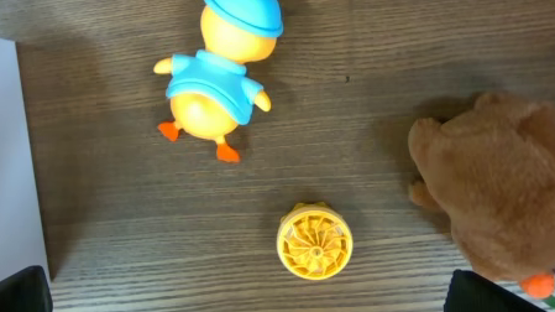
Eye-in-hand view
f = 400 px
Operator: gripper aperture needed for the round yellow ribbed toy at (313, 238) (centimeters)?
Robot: Approximately 5.0 centimeters.
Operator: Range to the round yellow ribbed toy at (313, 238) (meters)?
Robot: 0.271 meters from the camera.
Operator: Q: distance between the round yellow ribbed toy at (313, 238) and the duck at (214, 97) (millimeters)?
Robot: About 116 millimeters.
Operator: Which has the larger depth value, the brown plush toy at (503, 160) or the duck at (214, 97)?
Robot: My answer is the duck.
